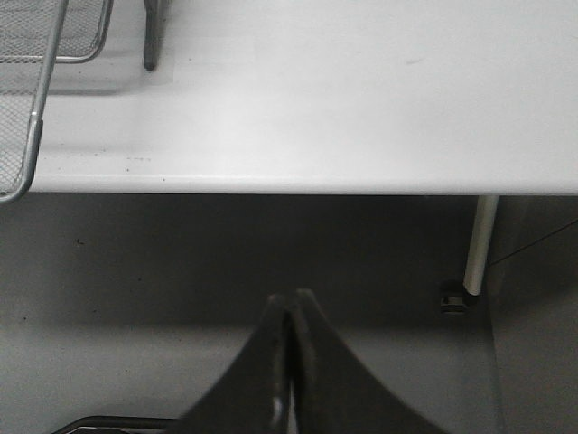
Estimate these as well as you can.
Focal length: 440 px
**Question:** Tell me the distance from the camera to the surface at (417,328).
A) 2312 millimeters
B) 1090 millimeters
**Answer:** B

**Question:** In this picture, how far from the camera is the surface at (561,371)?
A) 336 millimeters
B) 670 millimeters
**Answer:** B

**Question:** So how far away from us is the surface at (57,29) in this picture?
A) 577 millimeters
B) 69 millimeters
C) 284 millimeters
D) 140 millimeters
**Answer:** C

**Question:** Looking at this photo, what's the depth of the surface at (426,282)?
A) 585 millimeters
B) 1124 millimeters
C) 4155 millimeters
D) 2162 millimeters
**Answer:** B

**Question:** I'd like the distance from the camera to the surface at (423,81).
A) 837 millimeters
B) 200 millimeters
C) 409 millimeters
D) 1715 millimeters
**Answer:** C

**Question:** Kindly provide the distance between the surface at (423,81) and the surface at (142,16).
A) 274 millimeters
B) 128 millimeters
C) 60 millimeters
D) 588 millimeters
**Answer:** A

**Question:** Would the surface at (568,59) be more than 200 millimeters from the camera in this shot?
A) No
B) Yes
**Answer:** B

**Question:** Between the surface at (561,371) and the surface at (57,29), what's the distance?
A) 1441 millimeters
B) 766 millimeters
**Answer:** B

